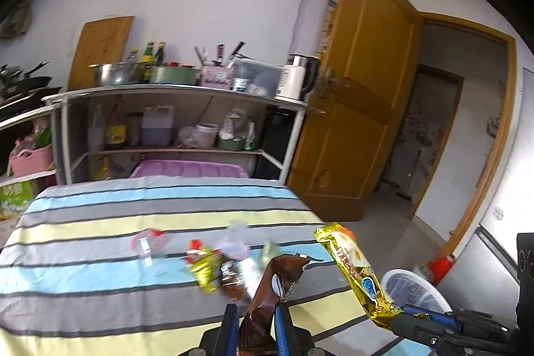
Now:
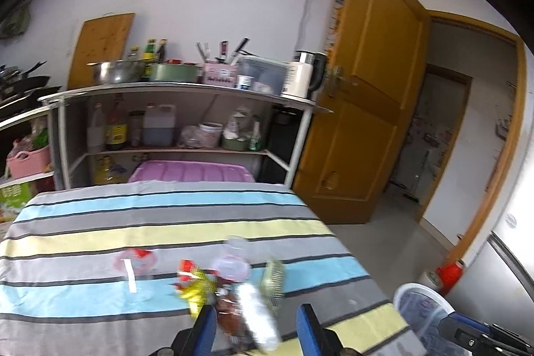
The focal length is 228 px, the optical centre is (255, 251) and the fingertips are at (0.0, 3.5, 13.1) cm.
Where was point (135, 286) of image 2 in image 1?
[149, 263]
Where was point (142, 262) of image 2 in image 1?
[155, 242]
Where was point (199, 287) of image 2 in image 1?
[206, 261]
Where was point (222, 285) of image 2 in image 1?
[226, 262]
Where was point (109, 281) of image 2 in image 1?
[125, 260]
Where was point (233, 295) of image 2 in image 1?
[236, 268]
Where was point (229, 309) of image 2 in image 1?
[233, 280]
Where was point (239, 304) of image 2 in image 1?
[241, 276]
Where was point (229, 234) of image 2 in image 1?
[230, 221]
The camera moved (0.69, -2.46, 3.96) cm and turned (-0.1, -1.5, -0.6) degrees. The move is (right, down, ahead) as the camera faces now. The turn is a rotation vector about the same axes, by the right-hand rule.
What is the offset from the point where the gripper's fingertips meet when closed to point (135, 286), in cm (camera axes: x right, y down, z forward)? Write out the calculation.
Match in image 1: (149, 263)
Lens distortion: too large to triangulate
Estimated depth ~ 22.1 cm
Right of the camera ~ -13.0 cm
Down from the camera ~ 3.8 cm
From the fingertips = (right, down, depth) - fingertips = (-13.0, 3.8, 22.1) - (0.0, 3.5, 13.1) = (-13.0, 0.3, 9.0) cm
Between the fingers? no
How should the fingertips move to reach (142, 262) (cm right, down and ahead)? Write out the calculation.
Match in image 1: (155, 242)
Lens distortion: too large to triangulate
Estimated depth ~ 20.5 cm
Right of the camera ~ -11.1 cm
Down from the camera ~ 1.1 cm
From the fingertips = (right, down, depth) - fingertips = (-11.1, 1.1, 20.5) - (0.0, 3.5, 13.1) = (-11.1, -2.4, 7.4) cm
Between the fingers? no
